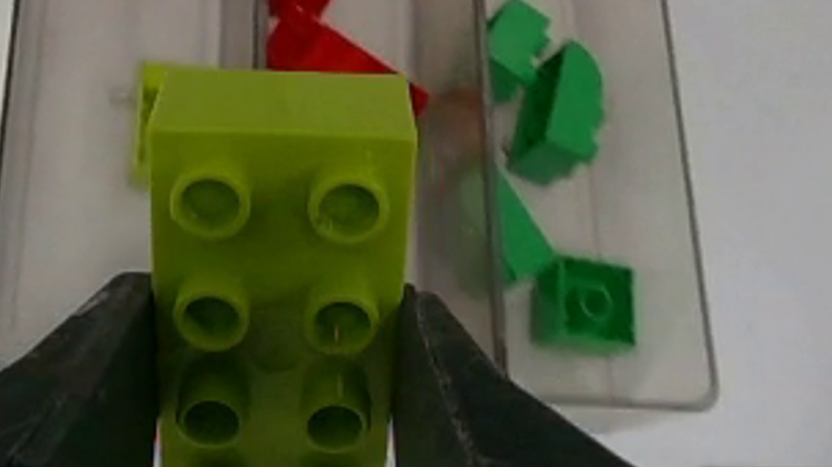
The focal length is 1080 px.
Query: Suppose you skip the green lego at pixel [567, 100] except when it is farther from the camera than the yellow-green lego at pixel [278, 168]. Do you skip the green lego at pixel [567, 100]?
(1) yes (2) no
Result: (2) no
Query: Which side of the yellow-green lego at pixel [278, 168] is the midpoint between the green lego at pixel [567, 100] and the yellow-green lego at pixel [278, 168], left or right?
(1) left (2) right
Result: (2) right
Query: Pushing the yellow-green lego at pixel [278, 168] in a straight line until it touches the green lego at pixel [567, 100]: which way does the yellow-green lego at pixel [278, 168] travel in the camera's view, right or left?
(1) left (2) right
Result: (2) right
